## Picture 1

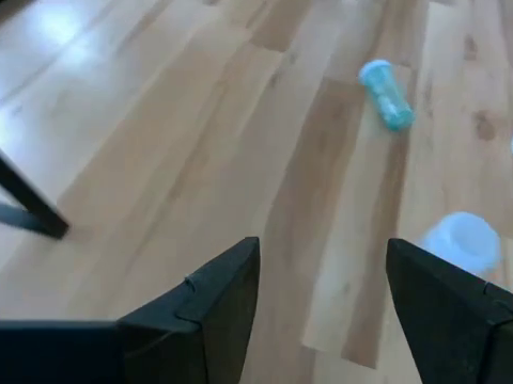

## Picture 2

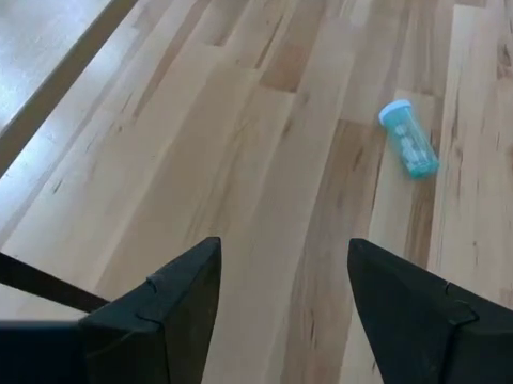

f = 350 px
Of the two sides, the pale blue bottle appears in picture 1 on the right.
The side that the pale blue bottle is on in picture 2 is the right.
